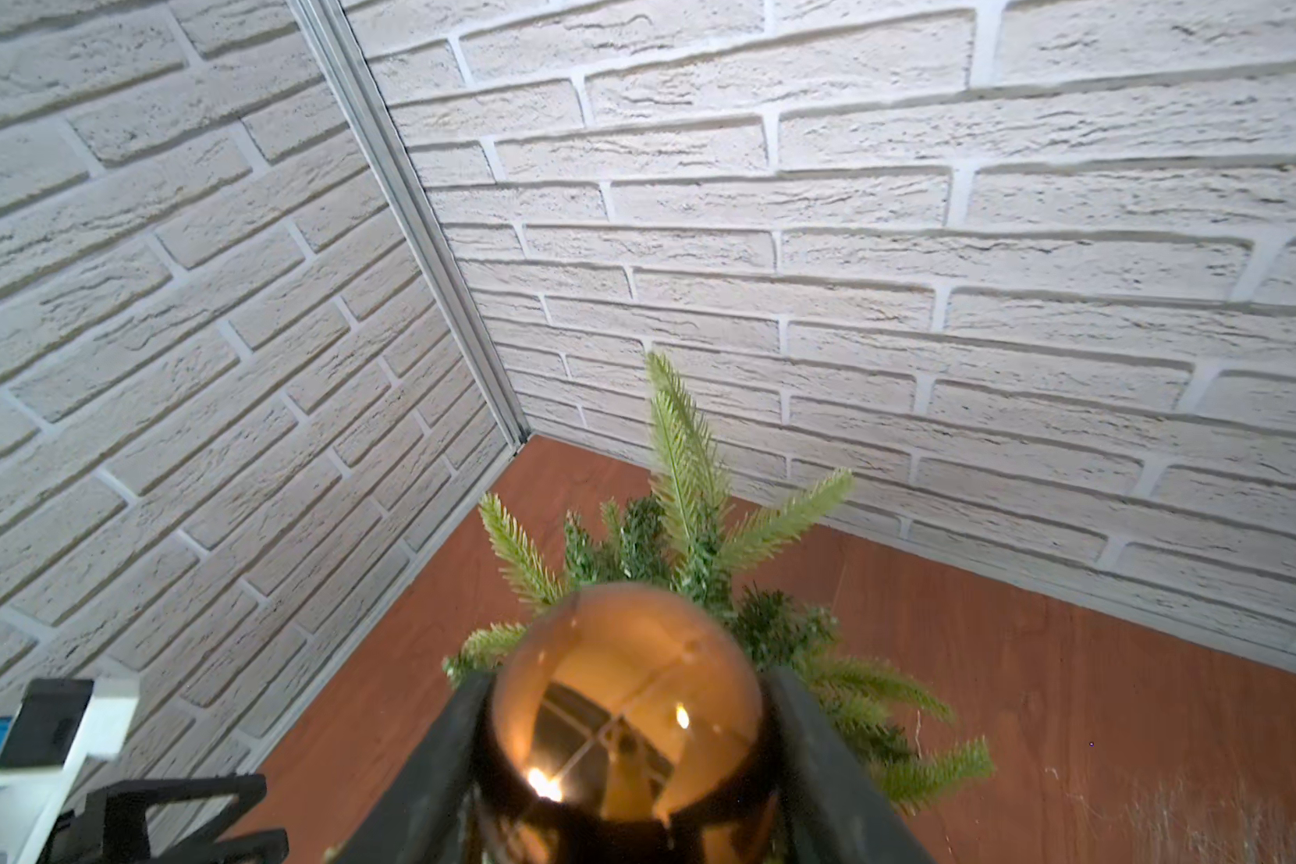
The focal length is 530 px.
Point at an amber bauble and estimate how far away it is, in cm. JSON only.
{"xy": [638, 811], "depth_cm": 6.8}
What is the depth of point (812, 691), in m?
0.29
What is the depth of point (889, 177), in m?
0.40
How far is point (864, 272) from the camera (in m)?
0.45
